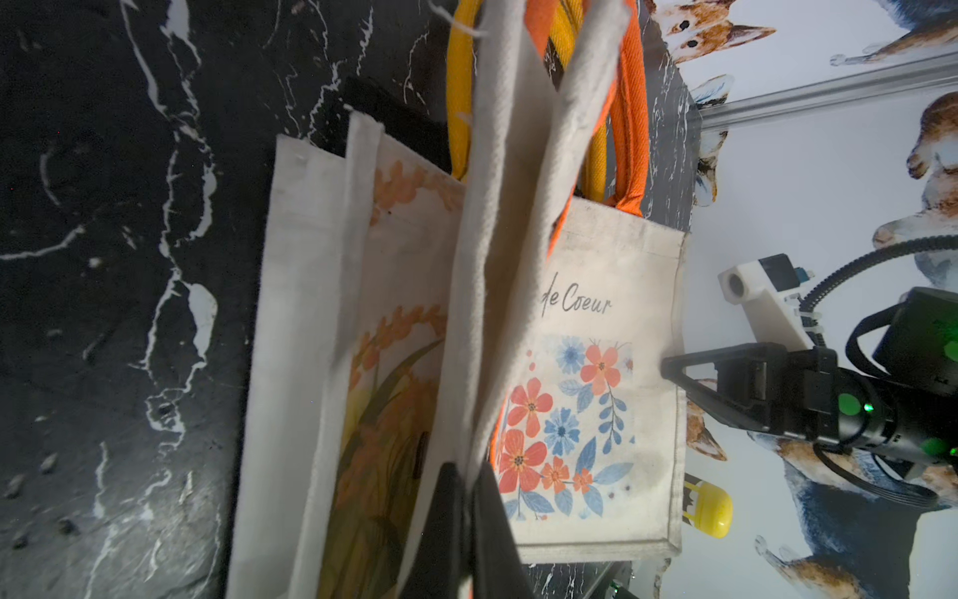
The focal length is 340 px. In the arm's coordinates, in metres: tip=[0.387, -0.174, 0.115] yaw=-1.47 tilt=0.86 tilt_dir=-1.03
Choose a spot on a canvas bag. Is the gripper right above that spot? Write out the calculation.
Canvas bag: pixel (616, 254)
Spot straight below the gripper: (319, 382)
Error right in the picture ≈ 0.211 m
Error up in the picture ≈ 0.053 m
Picture right, in the arm's axes = (cos(yaw), sin(yaw)) = (cos(-1.47), sin(-1.47)) = (0.101, -0.995)
Picture up, in the arm's axes = (-sin(yaw), cos(yaw)) = (0.995, 0.101)
Move = error right × picture right + error up × picture up = 0.211 × (0.101, -0.995) + 0.053 × (0.995, 0.101) = (0.074, -0.205) m
Target = tip + move = (0.387, -0.174) + (0.074, -0.205) = (0.461, -0.379) m
Length of the move = √(0.074² + (-0.205)²) = 0.218 m
Lined up (within 0.02 m)? 0.218 ≥ 0.02, so no
